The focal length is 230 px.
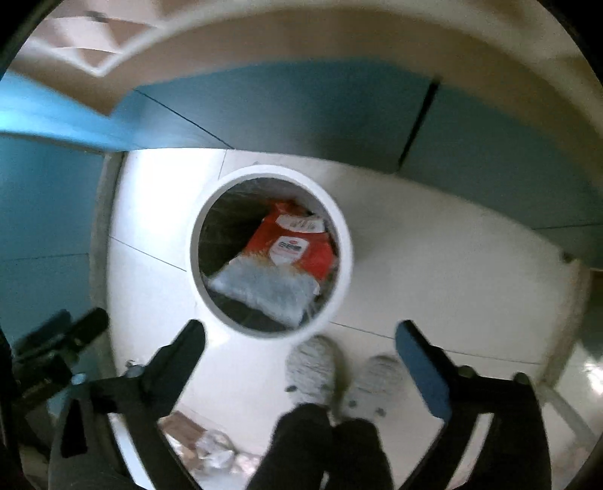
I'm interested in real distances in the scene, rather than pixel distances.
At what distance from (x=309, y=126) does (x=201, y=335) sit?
1.009ft

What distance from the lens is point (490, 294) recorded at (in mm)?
408

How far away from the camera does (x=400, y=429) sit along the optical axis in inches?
18.66

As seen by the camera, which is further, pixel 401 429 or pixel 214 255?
pixel 401 429

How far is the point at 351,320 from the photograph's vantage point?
1.641 ft

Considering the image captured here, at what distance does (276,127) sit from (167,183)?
548mm

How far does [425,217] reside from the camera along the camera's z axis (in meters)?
0.45

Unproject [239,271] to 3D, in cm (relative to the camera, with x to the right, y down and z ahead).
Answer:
(-9.9, 2.4, 37.1)

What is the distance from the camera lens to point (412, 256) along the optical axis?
459 millimetres

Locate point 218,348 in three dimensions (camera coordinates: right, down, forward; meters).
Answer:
(-0.255, 0.289, 0.662)

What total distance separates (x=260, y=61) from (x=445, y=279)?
511 millimetres

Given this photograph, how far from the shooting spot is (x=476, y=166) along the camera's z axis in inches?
9.36

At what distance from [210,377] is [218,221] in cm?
60.1

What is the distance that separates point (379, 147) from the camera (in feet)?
1.04

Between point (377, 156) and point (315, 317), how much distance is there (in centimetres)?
28.3

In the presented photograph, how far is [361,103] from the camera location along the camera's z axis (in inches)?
7.85

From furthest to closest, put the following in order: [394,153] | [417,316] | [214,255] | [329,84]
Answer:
1. [417,316]
2. [214,255]
3. [394,153]
4. [329,84]

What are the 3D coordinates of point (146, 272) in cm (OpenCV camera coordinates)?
(-57.7, 6.1, 73.4)

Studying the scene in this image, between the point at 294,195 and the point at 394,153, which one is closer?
the point at 394,153

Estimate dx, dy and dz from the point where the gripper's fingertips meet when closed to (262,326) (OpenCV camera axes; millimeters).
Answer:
(-60, 73, 221)

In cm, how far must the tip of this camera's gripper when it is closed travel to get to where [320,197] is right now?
17.9

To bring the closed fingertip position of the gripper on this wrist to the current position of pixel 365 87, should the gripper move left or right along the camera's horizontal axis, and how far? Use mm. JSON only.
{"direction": "right", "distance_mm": 60}

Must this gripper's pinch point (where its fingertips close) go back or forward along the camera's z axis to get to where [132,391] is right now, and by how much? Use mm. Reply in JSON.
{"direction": "back", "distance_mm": 72}

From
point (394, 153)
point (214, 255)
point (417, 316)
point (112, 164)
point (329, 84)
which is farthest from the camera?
point (112, 164)

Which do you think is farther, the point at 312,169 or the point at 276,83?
the point at 312,169

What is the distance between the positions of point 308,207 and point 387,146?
19.2cm

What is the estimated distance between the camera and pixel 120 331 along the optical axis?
2.746ft
